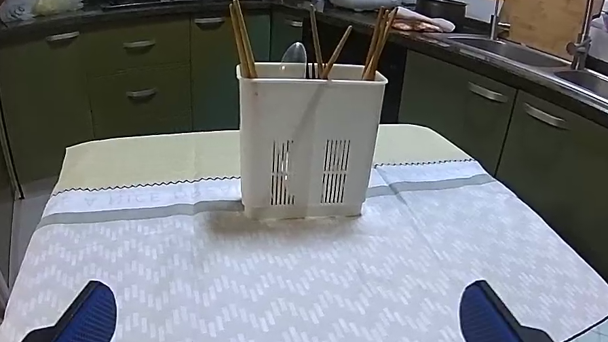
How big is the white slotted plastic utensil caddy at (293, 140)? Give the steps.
Real size ≈ 13.7 cm
Edge pixels: (240, 140), (375, 140)
Size in pixels = 375 − 240 = 135 px
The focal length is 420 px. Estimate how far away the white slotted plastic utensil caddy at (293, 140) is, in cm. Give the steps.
Distance = focal length × real size / size in pixels = 420 × 13.7 / 135 = 42.6 cm
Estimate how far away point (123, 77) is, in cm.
169.3
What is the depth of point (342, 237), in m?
0.436
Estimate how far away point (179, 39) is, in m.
1.741
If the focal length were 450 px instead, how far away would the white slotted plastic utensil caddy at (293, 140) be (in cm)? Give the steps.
Distance = focal length × real size / size in pixels = 450 × 13.7 / 135 = 45.7 cm
